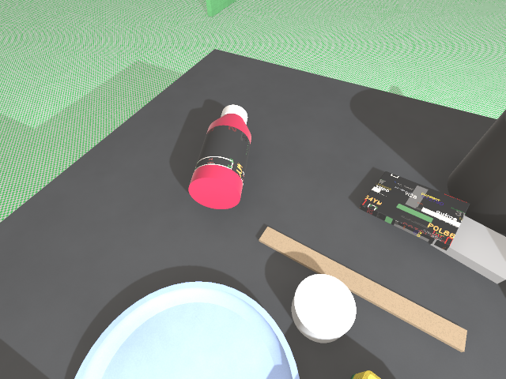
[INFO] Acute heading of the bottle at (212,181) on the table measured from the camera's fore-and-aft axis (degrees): 8 degrees
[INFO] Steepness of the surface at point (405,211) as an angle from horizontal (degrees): 9 degrees
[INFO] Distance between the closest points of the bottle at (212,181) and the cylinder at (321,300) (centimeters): 9 cm
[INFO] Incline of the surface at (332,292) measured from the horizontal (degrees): 0 degrees
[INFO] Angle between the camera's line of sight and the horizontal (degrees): 52 degrees
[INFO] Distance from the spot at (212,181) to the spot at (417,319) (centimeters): 19 cm
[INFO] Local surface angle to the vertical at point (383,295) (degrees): 90 degrees
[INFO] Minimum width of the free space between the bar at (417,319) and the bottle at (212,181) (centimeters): 3 cm
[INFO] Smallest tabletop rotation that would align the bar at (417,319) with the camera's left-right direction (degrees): 32 degrees
